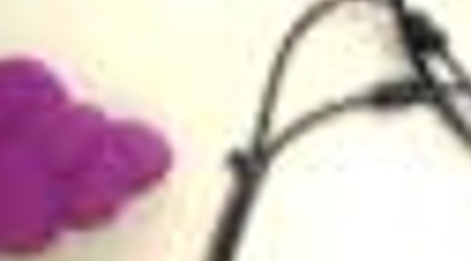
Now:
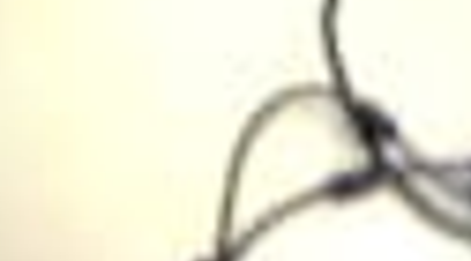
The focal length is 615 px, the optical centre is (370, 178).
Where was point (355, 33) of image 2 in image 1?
out of view
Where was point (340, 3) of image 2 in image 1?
out of view
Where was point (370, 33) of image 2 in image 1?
out of view
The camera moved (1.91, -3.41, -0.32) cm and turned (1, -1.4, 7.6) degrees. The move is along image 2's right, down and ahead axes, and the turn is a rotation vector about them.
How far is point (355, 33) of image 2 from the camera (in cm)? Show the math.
Match in image 1: out of view, so can't triangulate
Estimated depth ≈ 27.1 cm
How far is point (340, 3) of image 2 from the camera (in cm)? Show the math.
Match in image 1: out of view, so can't triangulate
Estimated depth ≈ 27.1 cm
